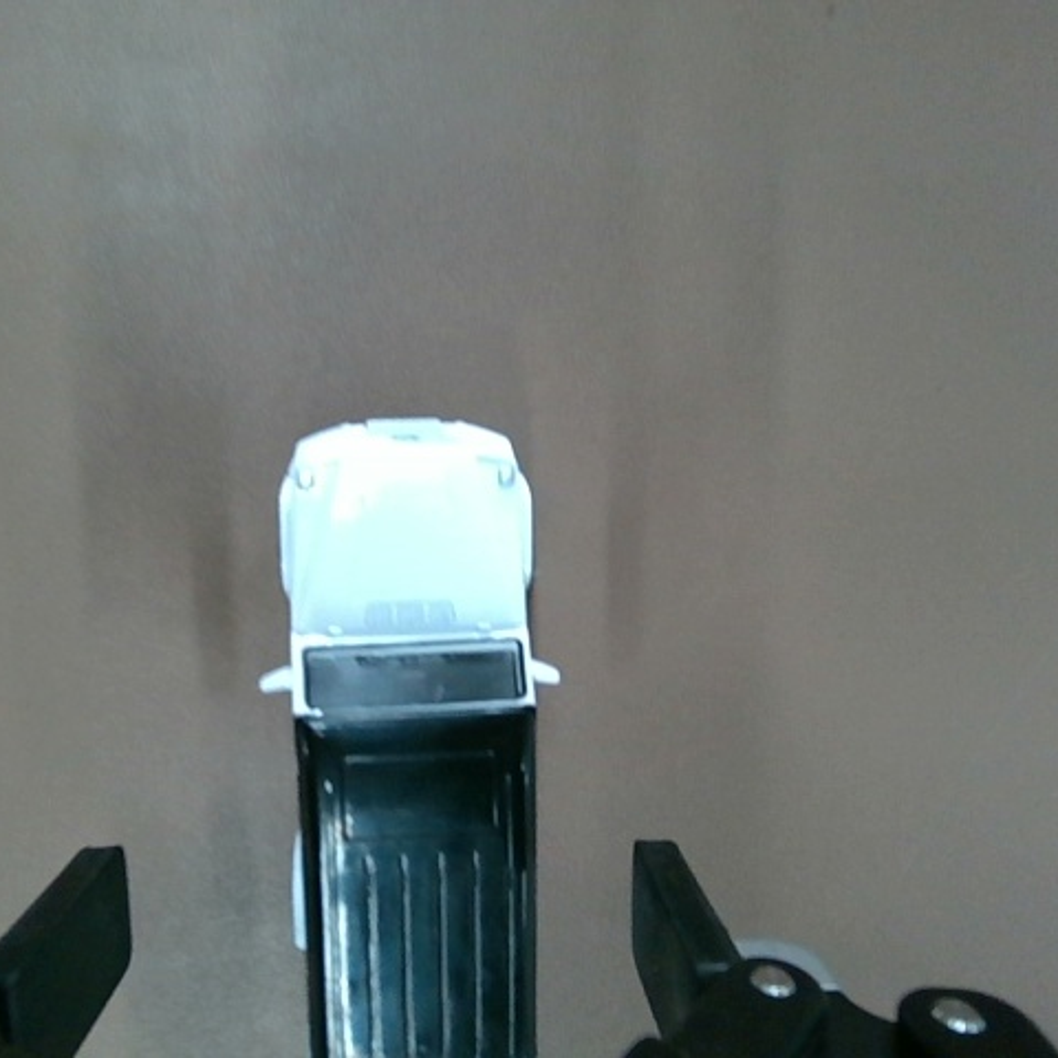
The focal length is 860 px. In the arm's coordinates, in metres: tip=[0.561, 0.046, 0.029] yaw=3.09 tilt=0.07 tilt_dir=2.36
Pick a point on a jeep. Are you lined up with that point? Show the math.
Jeep: pixel (406, 750)
Spot straight below the gripper: (385, 861)
Gap right in the image ≈ 0.005 m
Gap up in the image ≈ 0.027 m
Image right, in the arm's axes = (cos(yaw), sin(yaw)) = (cos(3.09), sin(3.09)) = (-0.999, 0.052)
Image up, in the arm's axes = (-sin(yaw), cos(yaw)) = (-0.052, -0.999)
Move = gap right * image right + gap up * image up = 0.005 * (-0.999, 0.052) + 0.027 * (-0.052, -0.999) = (-0.006, -0.027) m
Goal = tip + move = (0.561, 0.046) + (-0.006, -0.027) = (0.555, 0.019) m
Distance to move = sqrt((-0.006)^2 + (-0.027)^2) = 0.028 m
Lined up (within 0.02 m)? 0.028 >= 0.02, so no
